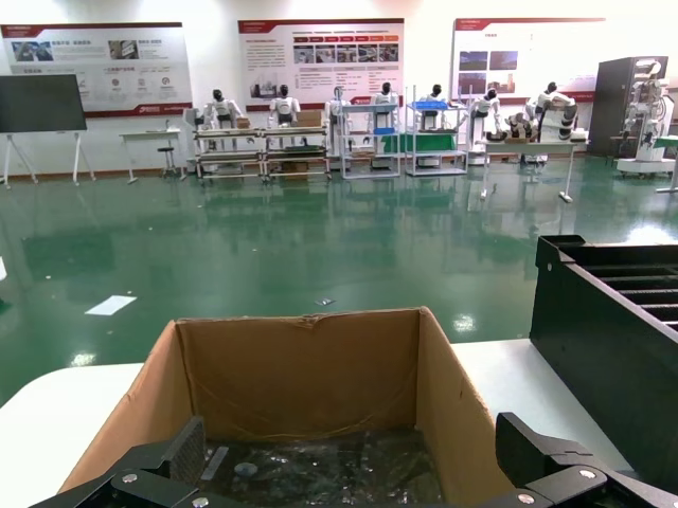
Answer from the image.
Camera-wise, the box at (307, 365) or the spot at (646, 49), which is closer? The box at (307, 365).
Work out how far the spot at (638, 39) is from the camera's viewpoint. Approximately 6.41m.
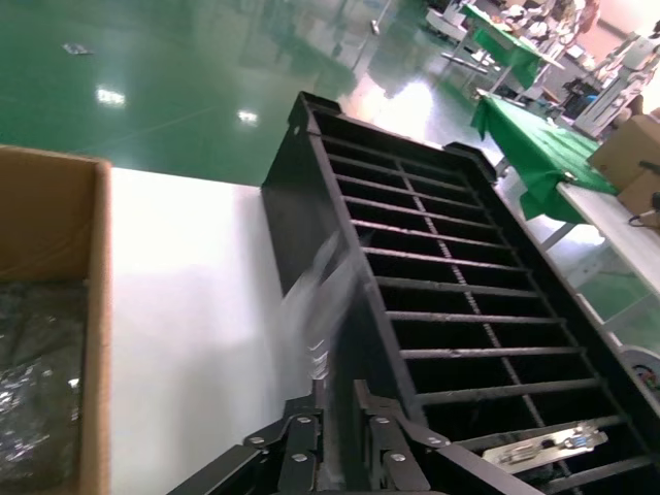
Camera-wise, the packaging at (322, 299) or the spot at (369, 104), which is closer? The packaging at (322, 299).
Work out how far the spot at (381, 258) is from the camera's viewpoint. Approximately 0.42m.
